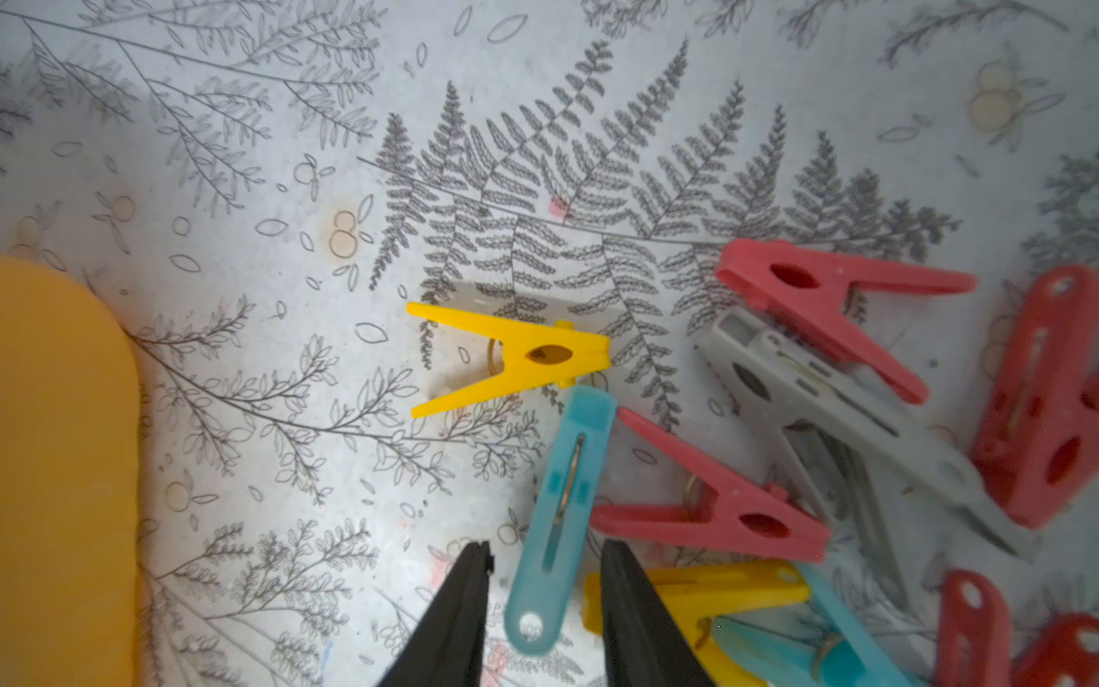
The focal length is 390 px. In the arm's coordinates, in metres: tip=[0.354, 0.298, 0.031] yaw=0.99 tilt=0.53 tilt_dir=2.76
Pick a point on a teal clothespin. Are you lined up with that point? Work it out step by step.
Teal clothespin: pixel (565, 475)
Going straight down, the gripper lands at: (546, 563)
Offset right in the picture ~ 0.005 m
Offset up in the picture ~ 0.020 m
Picture right, in the arm's axes = (cos(yaw), sin(yaw)) = (cos(0.99), sin(0.99)) = (0.549, 0.836)
Picture up, in the arm's axes = (-sin(yaw), cos(yaw)) = (-0.836, 0.549)
Move = offset right * picture right + offset up * picture up = 0.005 * (0.549, 0.836) + 0.020 * (-0.836, 0.549) = (-0.014, 0.015) m
Target = tip + move = (0.354, 0.298) + (-0.014, 0.015) = (0.340, 0.313) m
Distance to move = sqrt((-0.014)**2 + 0.015**2) = 0.021 m
Lined up (within 0.02 m)? 0.021 >= 0.02, so no
